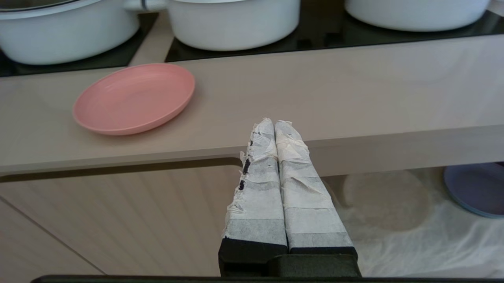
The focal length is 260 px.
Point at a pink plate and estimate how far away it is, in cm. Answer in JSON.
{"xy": [134, 98], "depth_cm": 45.8}
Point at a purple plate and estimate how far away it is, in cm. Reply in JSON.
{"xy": [475, 189], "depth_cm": 72.6}
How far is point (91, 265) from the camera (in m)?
0.617
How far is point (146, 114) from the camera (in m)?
0.417
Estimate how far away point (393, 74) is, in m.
0.468
